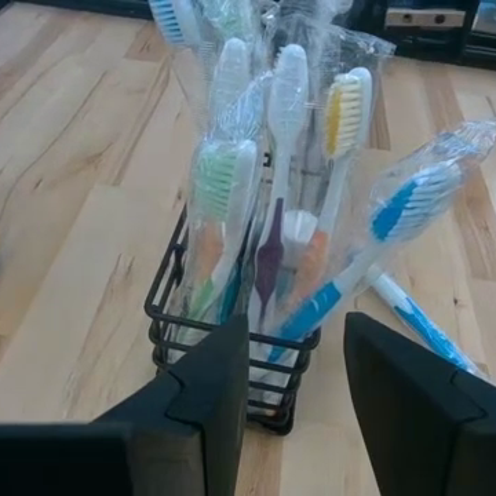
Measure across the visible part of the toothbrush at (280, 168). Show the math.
Physical span ≈ 10.3 cm
Edge pixels: (267, 312), (293, 44)
Span in the image = sqrt((293 - 267)^2 + (312 - 44)^2) = 269 px
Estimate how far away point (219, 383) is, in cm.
6.9
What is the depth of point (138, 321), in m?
0.297
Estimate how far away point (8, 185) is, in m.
0.368
